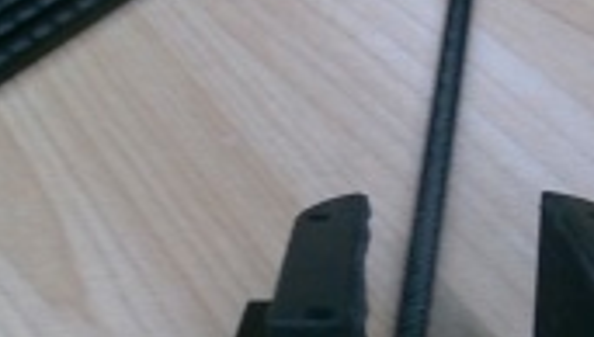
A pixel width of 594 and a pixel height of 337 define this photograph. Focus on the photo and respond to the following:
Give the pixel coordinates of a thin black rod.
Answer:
[442, 133]

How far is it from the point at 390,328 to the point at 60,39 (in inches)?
3.33

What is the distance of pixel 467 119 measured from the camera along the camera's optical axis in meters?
0.136

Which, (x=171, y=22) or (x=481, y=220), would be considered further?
(x=171, y=22)

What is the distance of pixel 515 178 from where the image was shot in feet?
0.425

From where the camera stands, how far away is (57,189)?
139 millimetres

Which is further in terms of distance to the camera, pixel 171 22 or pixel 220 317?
pixel 171 22

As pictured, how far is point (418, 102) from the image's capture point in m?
0.139

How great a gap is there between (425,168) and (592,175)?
29 millimetres

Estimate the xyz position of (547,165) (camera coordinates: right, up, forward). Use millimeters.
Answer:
(44, 1, 130)

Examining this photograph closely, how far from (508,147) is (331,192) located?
33mm

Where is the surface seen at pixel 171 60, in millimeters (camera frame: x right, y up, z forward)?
(-23, 20, 149)

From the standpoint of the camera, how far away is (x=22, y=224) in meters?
0.136

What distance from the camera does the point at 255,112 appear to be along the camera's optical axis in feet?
0.465

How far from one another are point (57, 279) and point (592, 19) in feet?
0.358

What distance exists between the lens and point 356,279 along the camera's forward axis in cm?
7.8

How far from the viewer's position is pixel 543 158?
0.131 metres

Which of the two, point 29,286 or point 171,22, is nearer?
point 29,286
